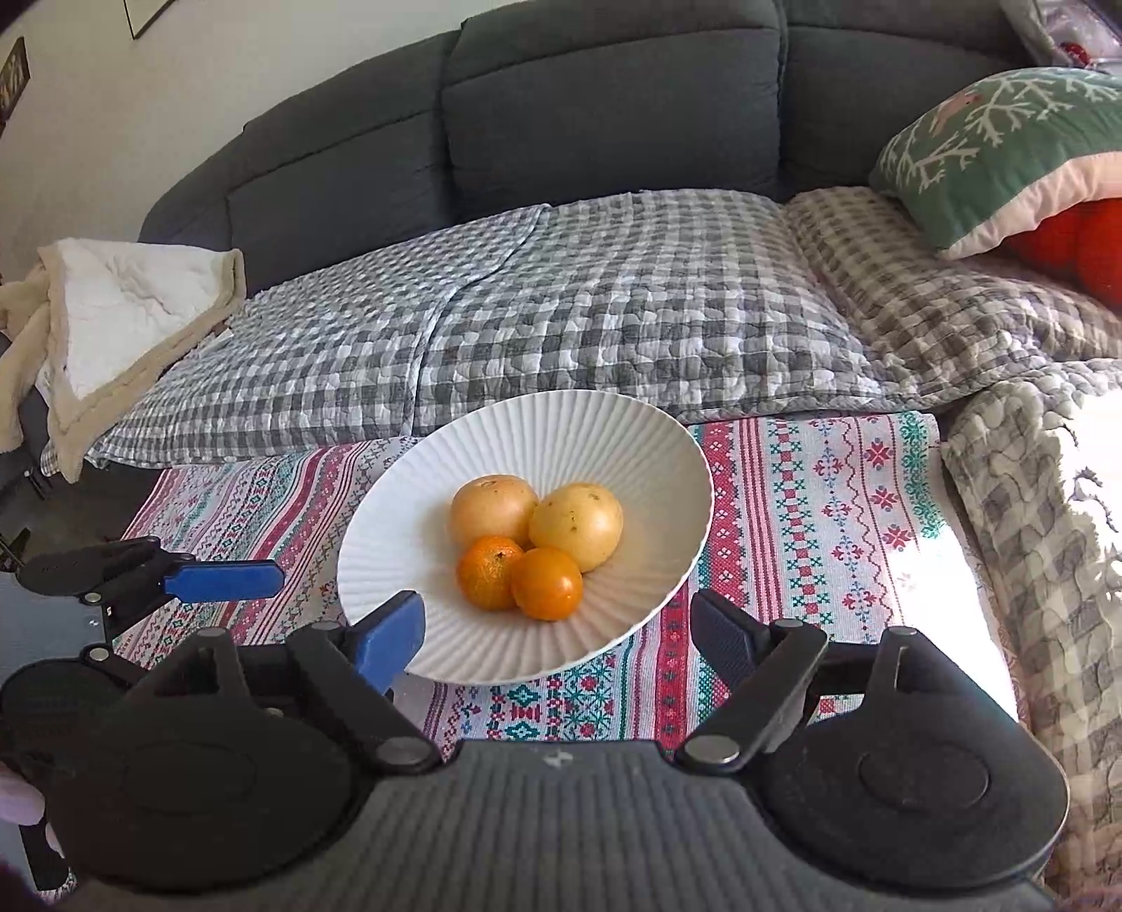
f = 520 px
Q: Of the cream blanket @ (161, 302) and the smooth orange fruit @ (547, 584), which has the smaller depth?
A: The smooth orange fruit
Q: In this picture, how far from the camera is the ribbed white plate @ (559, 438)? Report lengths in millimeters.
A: 338mm
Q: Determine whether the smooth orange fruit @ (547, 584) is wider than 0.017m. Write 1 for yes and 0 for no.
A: 1
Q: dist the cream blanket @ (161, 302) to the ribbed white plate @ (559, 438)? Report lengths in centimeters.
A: 121.0cm
